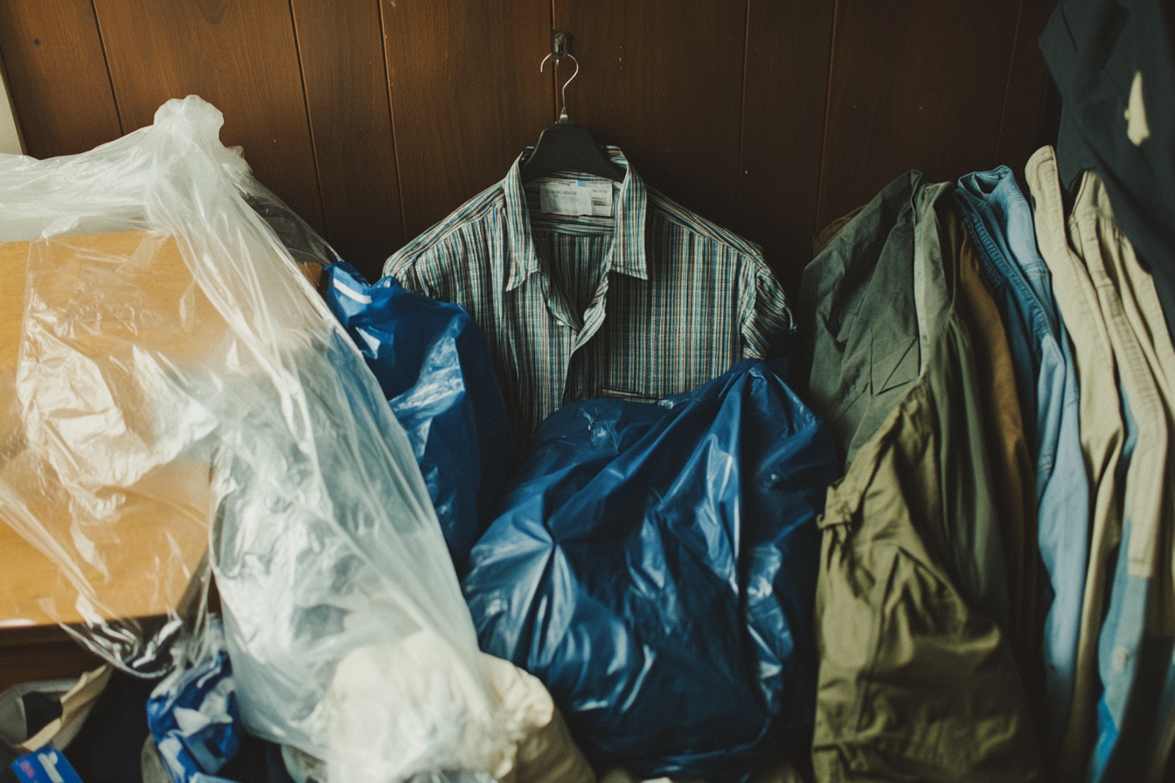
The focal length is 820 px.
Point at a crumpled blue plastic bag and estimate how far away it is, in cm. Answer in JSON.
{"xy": [434, 396], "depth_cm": 89.1}
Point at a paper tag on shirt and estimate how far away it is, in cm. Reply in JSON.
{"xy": [576, 198], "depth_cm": 103.8}
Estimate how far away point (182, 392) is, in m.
0.781
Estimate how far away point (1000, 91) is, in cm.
105.3
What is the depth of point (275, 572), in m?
0.725
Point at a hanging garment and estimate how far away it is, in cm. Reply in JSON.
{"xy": [1040, 410], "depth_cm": 80.6}
